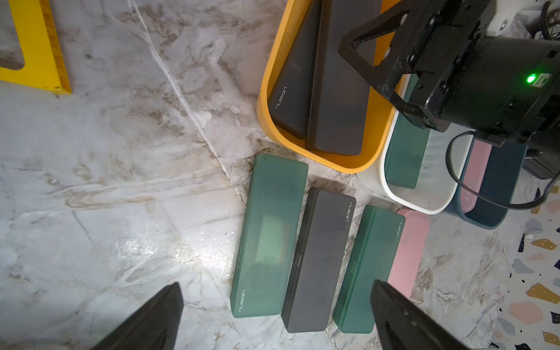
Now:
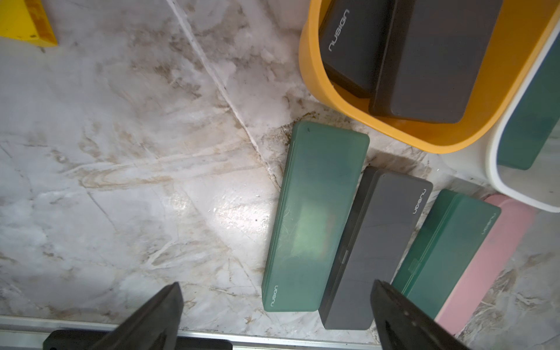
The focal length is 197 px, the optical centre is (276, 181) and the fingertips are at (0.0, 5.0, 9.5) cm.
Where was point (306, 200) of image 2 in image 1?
[266, 214]
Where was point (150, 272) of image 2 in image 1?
[122, 289]
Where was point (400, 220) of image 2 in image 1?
[336, 227]
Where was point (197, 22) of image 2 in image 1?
[185, 85]
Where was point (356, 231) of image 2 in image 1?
[306, 238]
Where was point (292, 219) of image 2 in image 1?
[256, 229]
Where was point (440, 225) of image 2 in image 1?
[367, 232]
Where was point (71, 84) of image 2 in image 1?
[76, 122]
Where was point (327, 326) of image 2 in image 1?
[290, 329]
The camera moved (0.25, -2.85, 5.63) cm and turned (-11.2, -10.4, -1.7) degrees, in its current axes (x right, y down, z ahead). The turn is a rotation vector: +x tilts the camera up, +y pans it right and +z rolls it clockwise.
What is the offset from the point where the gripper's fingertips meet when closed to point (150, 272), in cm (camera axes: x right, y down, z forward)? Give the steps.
In image 1: (122, 289)
Lens distortion: small
With the camera's turn undone = (122, 289) rotated by (11.2, 10.4, 1.7) degrees = (179, 232)
Disparity in y = 232 - 272 = -40 px
Pixels from centre = 232 - 181 = 51 px
Depth = (focal length × move down - pixels from centre × move ahead) / disparity = (197 × (-2.85) - 51 × 5.63) / (-40) = (-561.45 - 287.13) / (-40) = -848.58 / (-40) = 21.2 cm
Right of the camera ≈ -13.6 cm
Down from the camera ≈ 9.1 cm
Offset = (right, down, depth) - fingertips = (-13.6, 9.1, 21.2) - (0.0, 5.0, 9.5) = (-13.6, 4.1, 11.7) cm
Between the fingers? no
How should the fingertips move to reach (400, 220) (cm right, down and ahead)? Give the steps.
In image 1: (336, 227)
Lens distortion: small
With the camera's turn undone = (336, 227) rotated by (11.2, 10.4, 1.7) degrees = (375, 192)
Disparity in y = 192 - 220 = -28 px
Pixels from centre = 192 - 181 = 11 px
Depth = (focal length × move down - pixels from centre × move ahead) / disparity = (197 × (-2.85) - 11 × 5.63) / (-28) = (-561.45 - 61.93) / (-28) = -623.38 / (-28) = 22.3 cm
Right of the camera ≈ 14.0 cm
Down from the camera ≈ 4.1 cm
Offset = (right, down, depth) - fingertips = (14.0, 4.1, 22.3) - (0.0, 5.0, 9.5) = (14.0, -0.9, 12.8) cm
Between the fingers? no
